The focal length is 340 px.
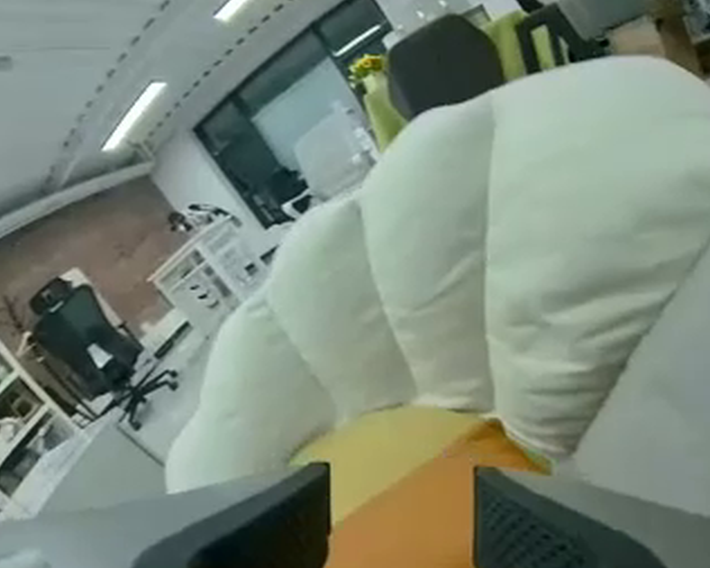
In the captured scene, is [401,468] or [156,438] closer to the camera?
[401,468]

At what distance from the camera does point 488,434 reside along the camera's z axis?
25.2cm

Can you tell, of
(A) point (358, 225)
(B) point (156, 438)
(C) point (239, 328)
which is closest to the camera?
(A) point (358, 225)

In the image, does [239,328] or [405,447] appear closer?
[405,447]

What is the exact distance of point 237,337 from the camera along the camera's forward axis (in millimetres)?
564

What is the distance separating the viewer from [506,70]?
51.15 inches

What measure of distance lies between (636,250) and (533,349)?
12.3 cm

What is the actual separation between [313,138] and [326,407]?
1957mm

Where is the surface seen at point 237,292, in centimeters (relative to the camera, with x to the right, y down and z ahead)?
(-103.4, 7.3, 293.6)

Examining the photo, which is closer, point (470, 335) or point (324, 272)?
point (470, 335)

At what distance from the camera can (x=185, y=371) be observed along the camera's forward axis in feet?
8.926

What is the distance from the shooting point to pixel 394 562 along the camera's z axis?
0.177 metres

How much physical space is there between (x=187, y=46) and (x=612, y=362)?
4729mm

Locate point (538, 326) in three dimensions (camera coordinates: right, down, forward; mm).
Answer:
(150, 34, 253)

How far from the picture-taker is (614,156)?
0.605ft

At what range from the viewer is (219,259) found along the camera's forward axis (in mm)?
2886

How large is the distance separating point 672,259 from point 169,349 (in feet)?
16.589

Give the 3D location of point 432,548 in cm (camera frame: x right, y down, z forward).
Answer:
(4.4, 16.3, 17.0)

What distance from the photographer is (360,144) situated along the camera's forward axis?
6.365ft

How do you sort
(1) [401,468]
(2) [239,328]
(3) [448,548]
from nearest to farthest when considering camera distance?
(3) [448,548]
(1) [401,468]
(2) [239,328]

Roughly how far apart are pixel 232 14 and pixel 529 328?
4.067 meters

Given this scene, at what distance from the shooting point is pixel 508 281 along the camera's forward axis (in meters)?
0.288

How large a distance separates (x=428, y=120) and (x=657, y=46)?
1.261 meters
